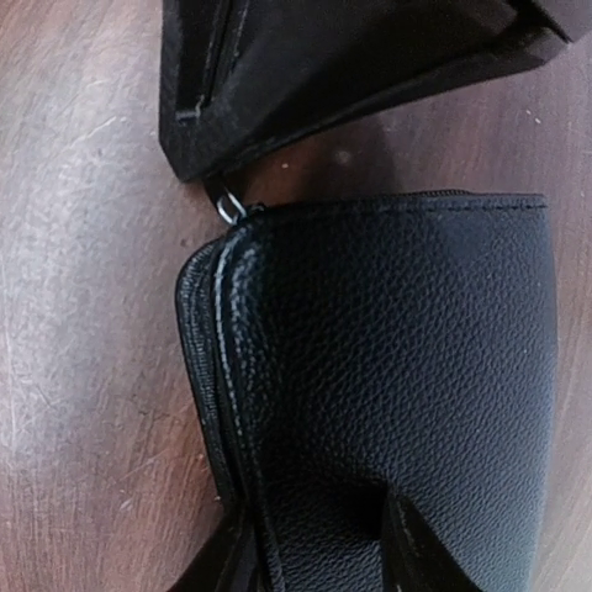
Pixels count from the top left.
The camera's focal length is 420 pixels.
Vertically, in the tool's frame, how far is it from the tool tip's line to the grained leather case at (370, 339)? No need to be exact. -> up 4 cm
The grained leather case at (370, 339): still ahead of the fingertips after they advance 3 cm in the direction they face? True or false? -> false
I need to center on the grained leather case at (370, 339). Shift left or right? -> right
